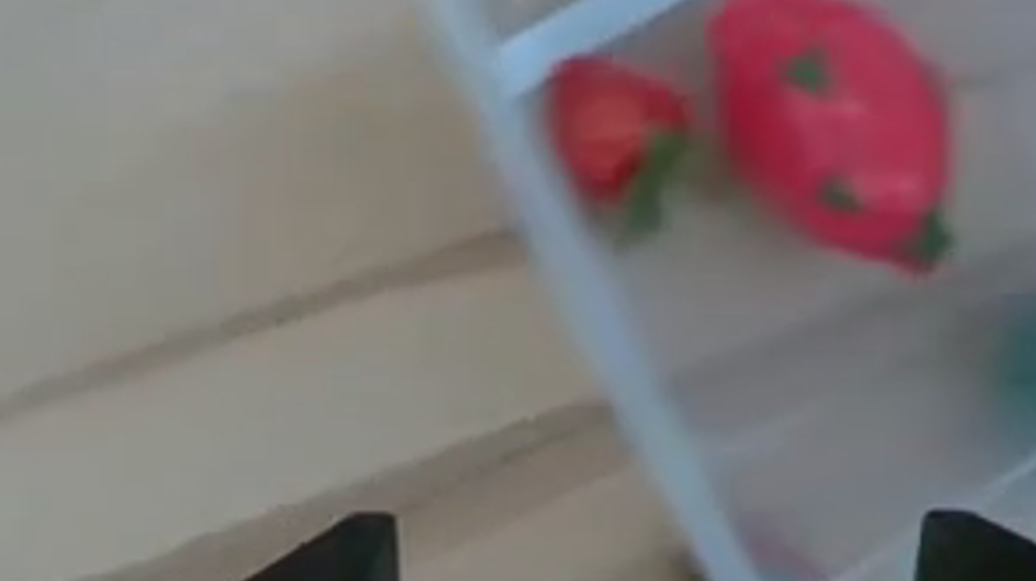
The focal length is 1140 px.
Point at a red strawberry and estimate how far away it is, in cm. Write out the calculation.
Pixel: (831, 99)
Edge pixels: (724, 130), (945, 124)
Size in pixels = sqrt((945 - 724)**2 + (130 - 124)**2) = 221 px
Physical size ~ 4.8 cm
Distance = focal length * physical size / size in pixels = 1140 * 4.8 / 221 = 24.8 cm
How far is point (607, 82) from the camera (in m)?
0.263
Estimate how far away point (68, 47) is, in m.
0.244
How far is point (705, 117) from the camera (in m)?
0.282
